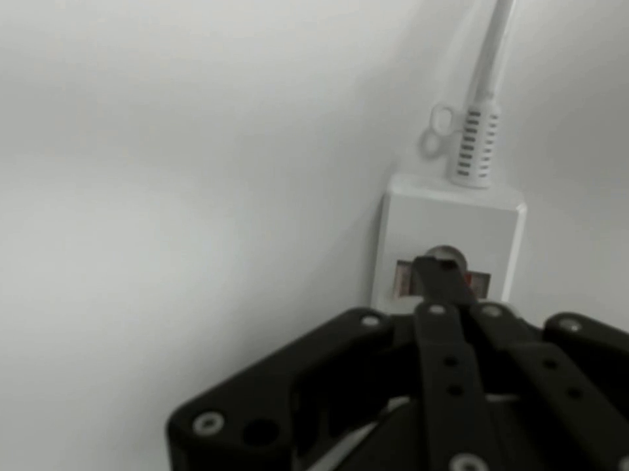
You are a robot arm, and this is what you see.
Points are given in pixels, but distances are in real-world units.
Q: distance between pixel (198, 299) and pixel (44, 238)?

8.6 centimetres

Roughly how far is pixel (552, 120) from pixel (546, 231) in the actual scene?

4.5 centimetres

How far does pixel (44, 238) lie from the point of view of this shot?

25.6 centimetres

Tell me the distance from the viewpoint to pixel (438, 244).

16.6 centimetres

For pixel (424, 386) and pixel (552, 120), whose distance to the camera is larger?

pixel (552, 120)

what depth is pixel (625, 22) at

16.4 centimetres

